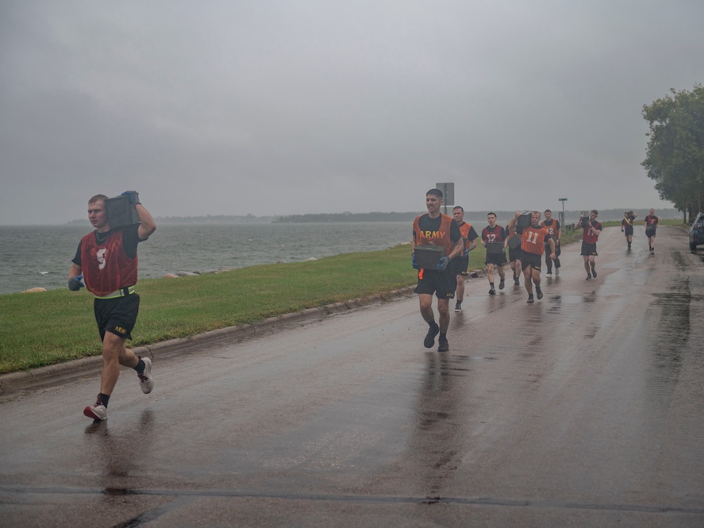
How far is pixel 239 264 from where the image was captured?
57.5 metres

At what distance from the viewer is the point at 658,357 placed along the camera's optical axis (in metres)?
9.24

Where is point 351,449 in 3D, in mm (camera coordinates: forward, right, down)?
(5579, -5, 1335)

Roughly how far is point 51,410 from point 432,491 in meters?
4.04

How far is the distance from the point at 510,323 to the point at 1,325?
8186 millimetres

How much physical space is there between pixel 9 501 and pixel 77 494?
1.25 ft

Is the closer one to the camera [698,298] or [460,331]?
[460,331]

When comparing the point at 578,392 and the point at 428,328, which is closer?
the point at 578,392

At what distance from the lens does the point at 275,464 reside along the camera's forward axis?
17.3 feet

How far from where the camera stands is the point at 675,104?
71367 millimetres

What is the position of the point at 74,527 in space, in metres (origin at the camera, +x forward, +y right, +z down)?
(4.22, -1.50, 1.42)

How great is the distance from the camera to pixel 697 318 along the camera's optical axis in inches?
502

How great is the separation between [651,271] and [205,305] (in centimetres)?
1451

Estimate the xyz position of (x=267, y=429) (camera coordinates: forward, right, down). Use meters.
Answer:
(6.19, -0.68, 1.31)

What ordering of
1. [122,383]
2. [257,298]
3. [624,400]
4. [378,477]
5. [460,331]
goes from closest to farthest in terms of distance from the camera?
1. [378,477]
2. [624,400]
3. [122,383]
4. [460,331]
5. [257,298]

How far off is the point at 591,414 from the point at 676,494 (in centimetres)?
196

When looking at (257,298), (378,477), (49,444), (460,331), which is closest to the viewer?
(378,477)

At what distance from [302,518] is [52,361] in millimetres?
5850

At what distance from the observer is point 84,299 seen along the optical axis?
54.0 feet

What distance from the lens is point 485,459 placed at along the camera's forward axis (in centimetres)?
530

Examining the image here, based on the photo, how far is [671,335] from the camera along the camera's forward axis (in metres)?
11.0

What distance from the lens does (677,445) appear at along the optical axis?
5.58 m
